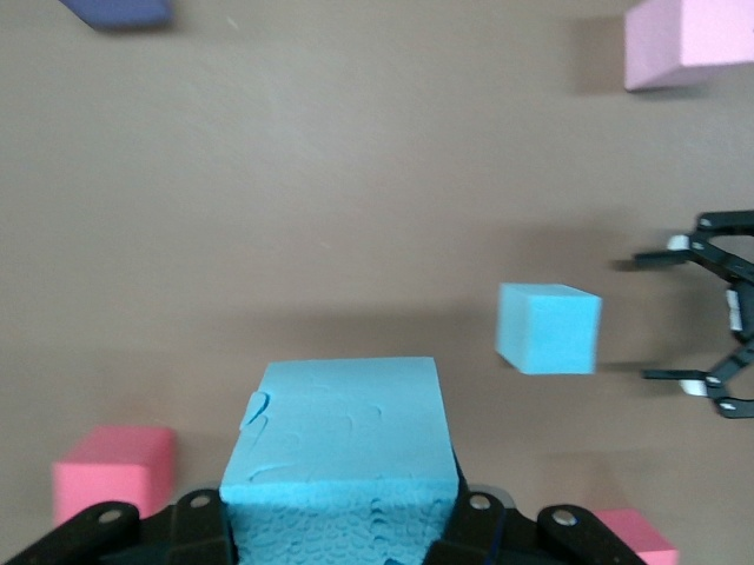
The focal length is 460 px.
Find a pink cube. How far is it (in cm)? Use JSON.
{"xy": [121, 462], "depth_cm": 32.8}
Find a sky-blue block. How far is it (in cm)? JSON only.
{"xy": [342, 476], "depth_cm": 11.8}
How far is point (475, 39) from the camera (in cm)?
36.1
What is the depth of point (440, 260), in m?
0.389
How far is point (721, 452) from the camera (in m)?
0.456
